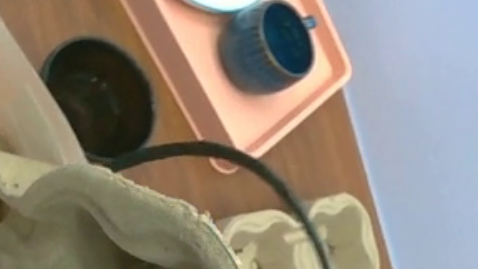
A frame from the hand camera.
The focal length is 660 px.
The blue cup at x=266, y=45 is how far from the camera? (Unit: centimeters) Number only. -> 60.1
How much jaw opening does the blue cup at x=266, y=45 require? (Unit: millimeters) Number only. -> 94
